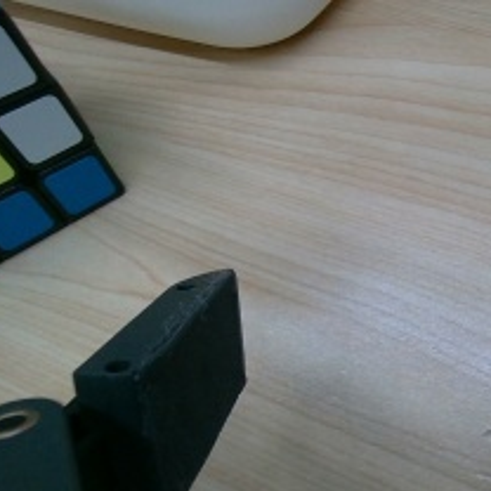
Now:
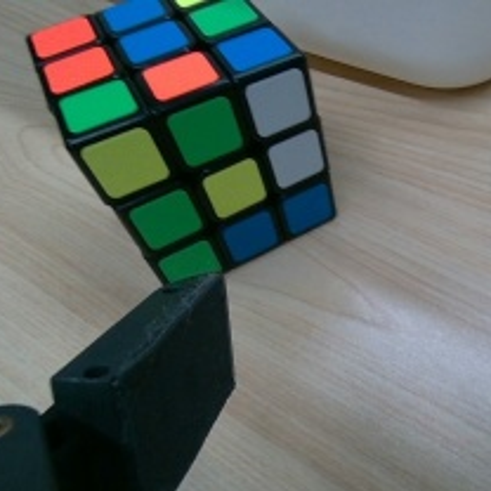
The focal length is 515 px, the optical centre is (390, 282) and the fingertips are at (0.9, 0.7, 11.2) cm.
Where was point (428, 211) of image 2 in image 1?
[222, 175]
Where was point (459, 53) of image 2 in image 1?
[257, 9]
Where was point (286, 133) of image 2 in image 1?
[14, 100]
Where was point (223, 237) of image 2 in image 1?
out of view
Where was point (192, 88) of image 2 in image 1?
out of view
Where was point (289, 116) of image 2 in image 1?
[7, 81]
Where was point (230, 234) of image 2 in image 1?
out of view
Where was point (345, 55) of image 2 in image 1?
[135, 20]
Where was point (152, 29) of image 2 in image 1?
out of view
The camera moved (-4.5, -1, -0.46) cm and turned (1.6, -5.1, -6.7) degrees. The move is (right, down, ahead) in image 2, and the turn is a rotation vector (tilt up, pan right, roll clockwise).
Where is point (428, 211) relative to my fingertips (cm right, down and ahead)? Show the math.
Match in image 1: (222, 175)
Lens distortion: small
Corrected for the turn = (222, 175) rotated by (-1.6, 5.1, 6.7) degrees = (284, 177)
Disparity in x = 284 − 428 = -144 px
Pixels from centre = 284 − 390 = -106 px
Depth = (focal length × move right − pixels from centre × move ahead) ÷ disparity = (515 × (-4.5) − (-106) × (-0.46)) ÷ (-144) = (-2317.5 − 48.76) ÷ (-144) = -2366.26 ÷ (-144) = 16.4 cm
Right of the camera = (x − centre x) × depth ÷ focal length = (428 − 390) × 16.4 ÷ 515 = 1.2 cm
Down from the camera = (y − centre y) × depth ÷ focal length = (211 − 282) × 16.4 ÷ 515 = -2.3 cm
Offset = (right, down, depth) − fingertips = (1.2, -2.3, 16.4) − (0.9, 0.7, 11.2) = (0.3, -3.0, 5.2) cm
Would the fingertips close on that exact spot? no
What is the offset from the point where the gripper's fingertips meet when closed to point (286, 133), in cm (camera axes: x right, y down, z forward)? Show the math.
Match in image 1: (14, 100)
Lens distortion: small
Corrected for the turn = (14, 100) rotated by (-1.6, 5.1, 6.7) degrees = (104, 88)
Disparity in x = 104 − 286 = -182 px
Pixels from centre = 104 − 390 = -286 px
Depth = (focal length × move right − pixels from centre × move ahead) ÷ disparity = (515 × (-4.5) − (-286) × (-0.46)) ÷ (-182) = (-2317.5 − 131.56) ÷ (-182) = -2449.06 ÷ (-182) = 13.5 cm
Right of the camera = (x − centre x) × depth ÷ focal length = (286 − 390) × 13.5 ÷ 515 = -2.7 cm
Down from the camera = (y − centre y) × depth ÷ focal length = (133 − 282) × 13.5 ÷ 515 = -3.9 cm
Offset = (right, down, depth) − fingertips = (-2.7, -3.9, 13.5) − (0.9, 0.7, 11.2) = (-3.6, -4.6, 2.3) cm
Would the fingertips close on that exact spot? no
